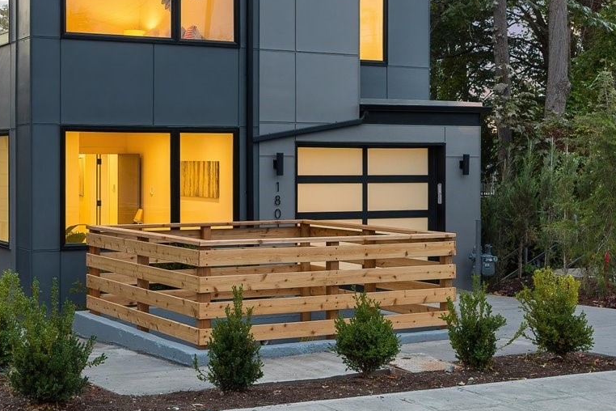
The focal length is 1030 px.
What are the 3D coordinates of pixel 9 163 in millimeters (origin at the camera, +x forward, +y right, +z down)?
(13448, -3974, -559)

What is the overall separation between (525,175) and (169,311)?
285 inches

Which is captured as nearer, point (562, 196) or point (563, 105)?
point (562, 196)

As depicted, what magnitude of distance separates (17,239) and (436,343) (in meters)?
5.56

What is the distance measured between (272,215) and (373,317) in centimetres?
573

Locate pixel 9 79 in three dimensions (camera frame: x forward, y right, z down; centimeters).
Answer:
(1340, -398, -167)

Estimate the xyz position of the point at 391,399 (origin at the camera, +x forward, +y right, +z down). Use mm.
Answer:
(8054, 634, 1474)

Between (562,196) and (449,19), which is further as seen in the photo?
(449,19)

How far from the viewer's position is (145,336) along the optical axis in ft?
34.7

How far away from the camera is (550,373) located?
30.4ft

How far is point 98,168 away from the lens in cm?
1336

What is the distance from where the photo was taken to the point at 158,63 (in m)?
13.6

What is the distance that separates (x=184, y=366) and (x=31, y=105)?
4.74m

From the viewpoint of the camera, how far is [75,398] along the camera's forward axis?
782 cm

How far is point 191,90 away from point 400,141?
354 centimetres

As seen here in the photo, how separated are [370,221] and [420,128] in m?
1.64

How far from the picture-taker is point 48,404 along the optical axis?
24.4ft

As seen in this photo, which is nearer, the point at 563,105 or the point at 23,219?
the point at 23,219

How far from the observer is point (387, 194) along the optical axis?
1575cm

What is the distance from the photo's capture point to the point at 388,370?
923cm

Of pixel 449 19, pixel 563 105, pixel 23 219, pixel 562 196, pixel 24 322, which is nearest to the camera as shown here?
pixel 24 322

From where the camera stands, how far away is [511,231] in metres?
16.9

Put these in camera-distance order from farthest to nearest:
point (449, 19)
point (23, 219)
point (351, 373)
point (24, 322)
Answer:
point (449, 19) → point (23, 219) → point (351, 373) → point (24, 322)
